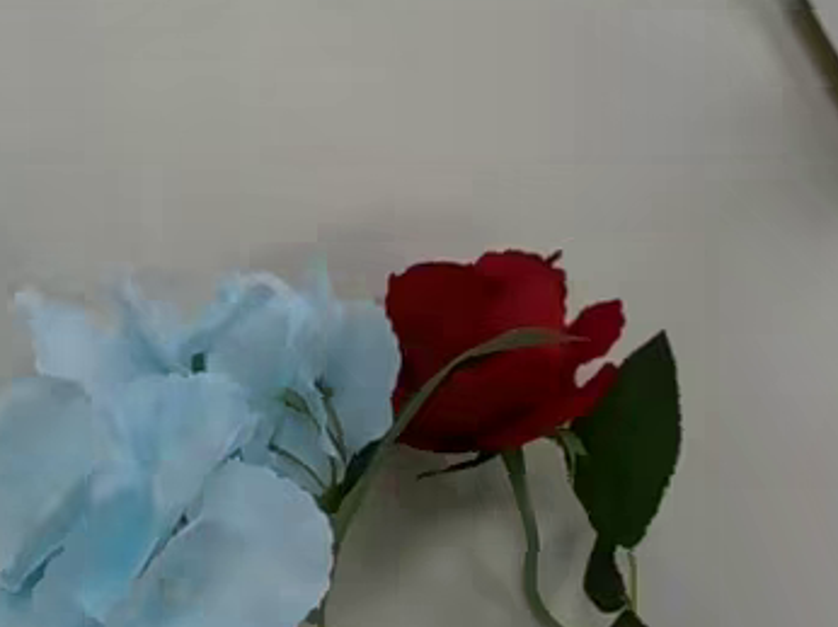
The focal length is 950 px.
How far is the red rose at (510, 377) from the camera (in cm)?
31.5
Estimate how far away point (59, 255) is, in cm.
30.1
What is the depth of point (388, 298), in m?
0.317
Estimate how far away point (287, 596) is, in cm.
20.2
